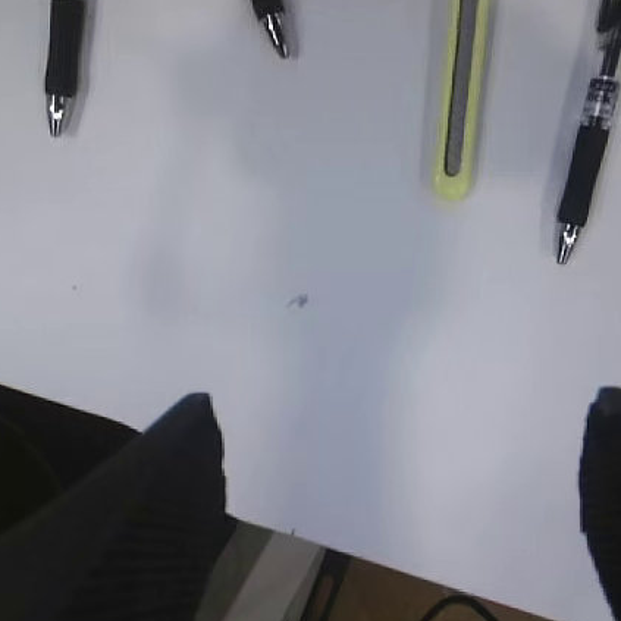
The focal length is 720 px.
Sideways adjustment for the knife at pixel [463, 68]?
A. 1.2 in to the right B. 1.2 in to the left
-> A. 1.2 in to the right
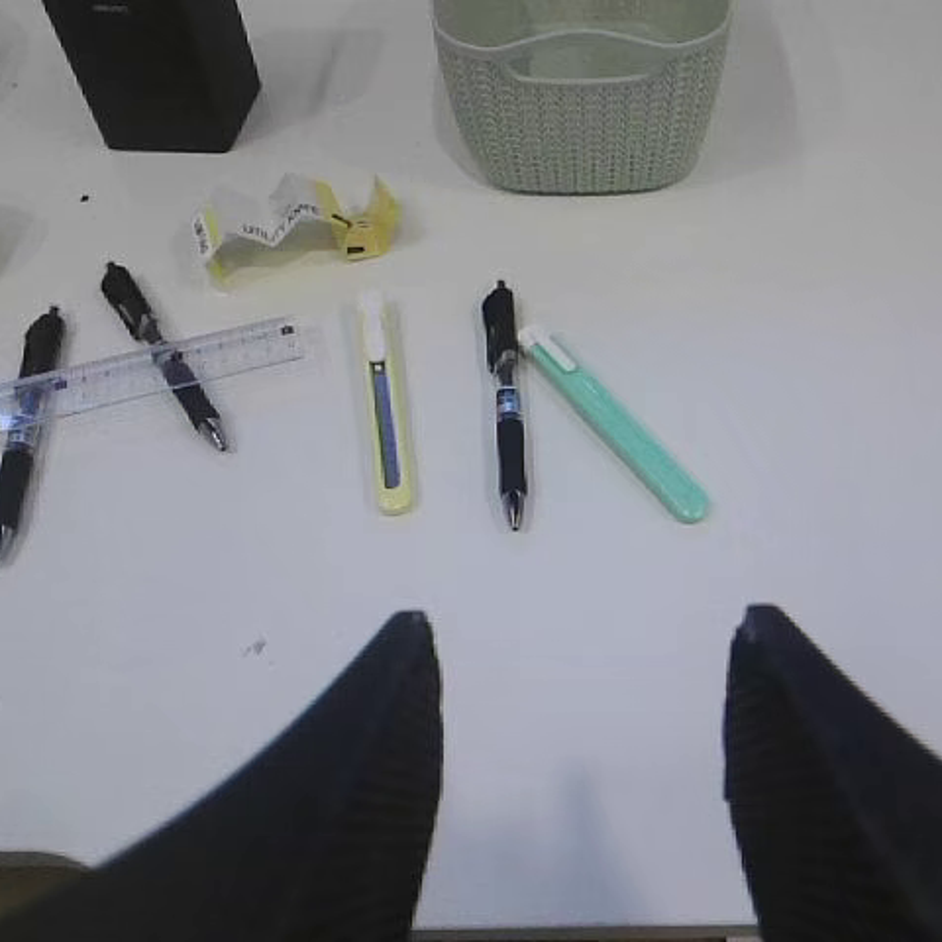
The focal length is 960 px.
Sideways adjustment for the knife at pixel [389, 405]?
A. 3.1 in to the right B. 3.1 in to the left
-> B. 3.1 in to the left
